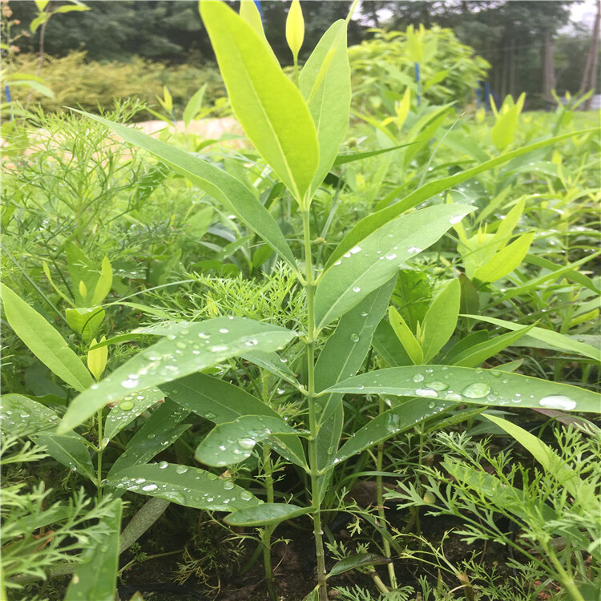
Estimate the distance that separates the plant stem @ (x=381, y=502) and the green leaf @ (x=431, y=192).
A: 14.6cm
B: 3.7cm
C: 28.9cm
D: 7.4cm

A: 14.6cm

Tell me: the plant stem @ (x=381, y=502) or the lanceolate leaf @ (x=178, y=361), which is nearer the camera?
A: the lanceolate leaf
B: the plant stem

A: the lanceolate leaf

